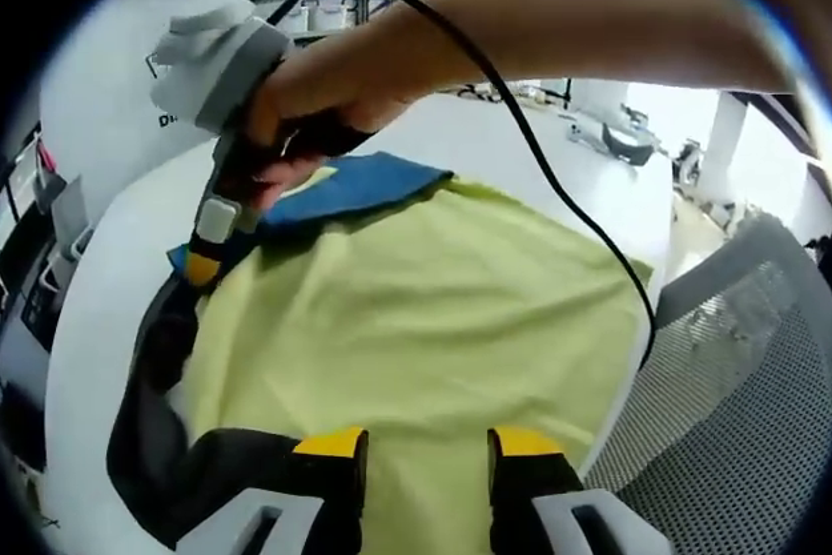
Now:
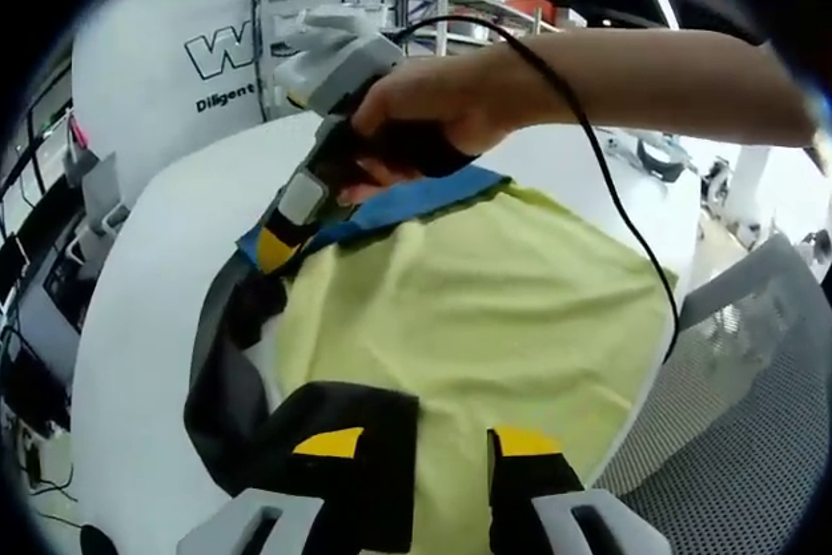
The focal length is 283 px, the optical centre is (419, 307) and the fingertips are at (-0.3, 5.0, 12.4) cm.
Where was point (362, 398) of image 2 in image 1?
[265, 448]
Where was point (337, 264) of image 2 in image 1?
[250, 287]
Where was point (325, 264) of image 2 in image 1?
[237, 288]
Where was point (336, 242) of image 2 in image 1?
[249, 260]
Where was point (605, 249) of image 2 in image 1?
[563, 244]
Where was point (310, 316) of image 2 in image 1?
[220, 349]
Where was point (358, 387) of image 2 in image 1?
[263, 436]
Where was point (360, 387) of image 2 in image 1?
[265, 436]
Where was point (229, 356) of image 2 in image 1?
[145, 399]
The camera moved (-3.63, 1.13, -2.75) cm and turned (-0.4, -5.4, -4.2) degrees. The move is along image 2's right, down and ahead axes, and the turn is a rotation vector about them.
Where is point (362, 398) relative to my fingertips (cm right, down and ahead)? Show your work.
Same point in image 1: (265, 448)
Lens distortion: too large to triangulate
Estimated depth ≈ 13.7 cm
Right of the camera ≈ -2.9 cm
Down from the camera ≈ 4.7 cm
From the fingertips = (right, down, depth) - fingertips = (-2.9, 4.7, 13.7) - (-0.3, 5.0, 12.4) = (-2.6, -0.3, 1.3) cm
Is that point where the fingertips would close? maybe
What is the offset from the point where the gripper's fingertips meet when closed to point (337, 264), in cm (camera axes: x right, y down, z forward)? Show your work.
Same point in image 1: (250, 287)
Lens distortion: too large to triangulate
Estimated depth ≈ 21.9 cm
Right of the camera ≈ -6.6 cm
Down from the camera ≈ -3.4 cm
From the fingertips = (right, down, depth) - fingertips = (-6.6, -3.4, 21.9) - (-0.3, 5.0, 12.4) = (-6.3, -8.4, 9.5) cm
Is that point where the fingertips would close? no
